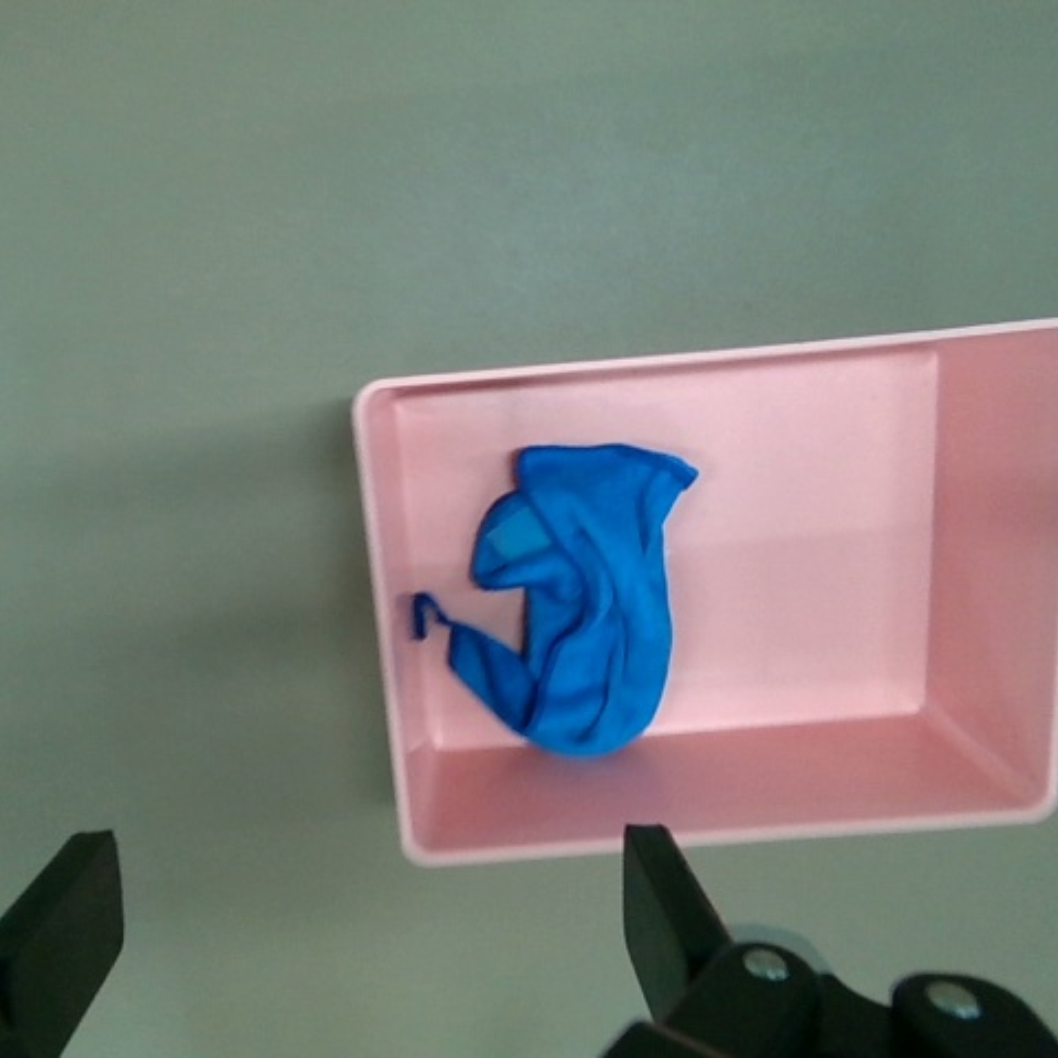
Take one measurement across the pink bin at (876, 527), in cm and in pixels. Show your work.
Real span ≈ 25.3 cm
Edges: (721, 354), (764, 839)
Span in the image = √((764 - 721)² + (839 - 354)²) = 487 px
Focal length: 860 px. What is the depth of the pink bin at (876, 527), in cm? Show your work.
Distance = focal length × real span / span in the image = 860 × 25.3 / 487 = 44.7 cm
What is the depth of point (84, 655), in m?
0.512
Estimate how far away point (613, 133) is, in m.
0.435
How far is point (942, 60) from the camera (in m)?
0.422
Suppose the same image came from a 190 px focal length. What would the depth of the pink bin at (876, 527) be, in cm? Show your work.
Distance = focal length × real span / span in the image = 190 × 25.3 / 487 = 9.9 cm
